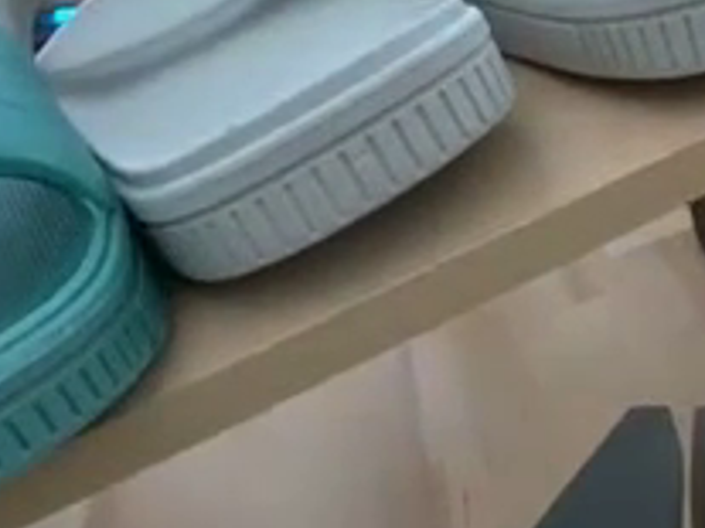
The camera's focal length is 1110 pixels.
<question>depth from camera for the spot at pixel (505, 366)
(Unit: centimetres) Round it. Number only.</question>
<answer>42</answer>
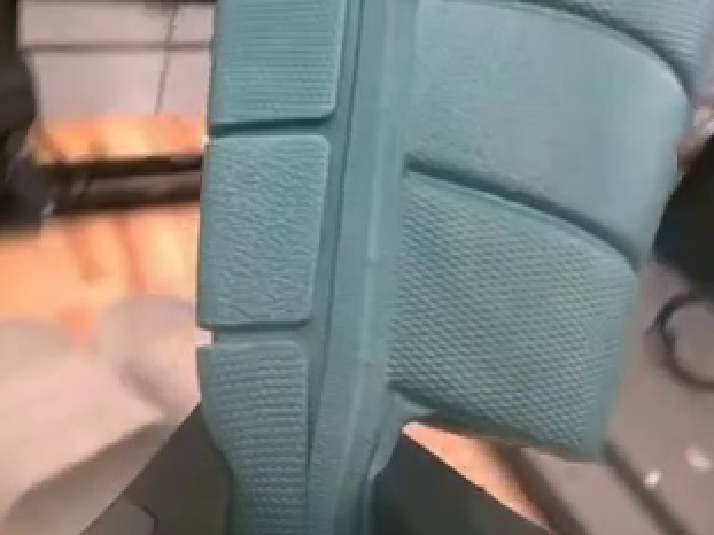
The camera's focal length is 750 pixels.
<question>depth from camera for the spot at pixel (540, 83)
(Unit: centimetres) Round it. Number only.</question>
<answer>8</answer>
